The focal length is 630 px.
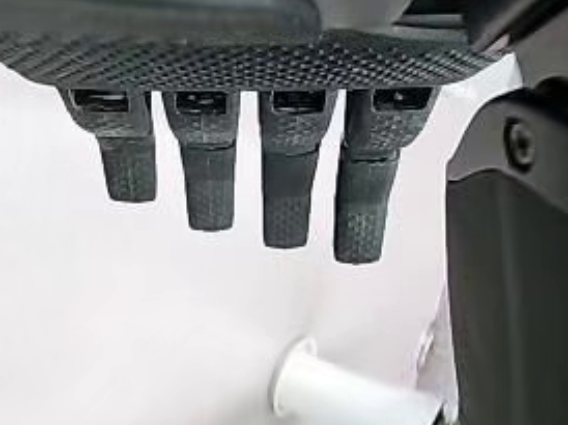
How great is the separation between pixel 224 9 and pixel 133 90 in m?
0.04

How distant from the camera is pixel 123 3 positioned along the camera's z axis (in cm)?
6.1

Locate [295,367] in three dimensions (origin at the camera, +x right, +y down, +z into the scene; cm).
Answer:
(3.1, 43.1, 171.8)

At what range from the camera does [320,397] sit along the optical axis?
165.5cm

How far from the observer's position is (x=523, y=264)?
0.274 ft

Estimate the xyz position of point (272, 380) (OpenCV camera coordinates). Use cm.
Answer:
(-3.1, 45.8, 168.2)

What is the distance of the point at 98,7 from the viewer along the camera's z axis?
0.204 ft

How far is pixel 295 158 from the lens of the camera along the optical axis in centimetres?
15.0

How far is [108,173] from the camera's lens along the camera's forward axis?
0.16m

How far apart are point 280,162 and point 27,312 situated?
0.83m

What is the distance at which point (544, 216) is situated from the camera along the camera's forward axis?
0.08 meters

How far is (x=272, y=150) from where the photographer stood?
14.7cm

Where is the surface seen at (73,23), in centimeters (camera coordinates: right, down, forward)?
(-2.2, -1.9, 6.6)

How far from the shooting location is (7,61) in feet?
0.28
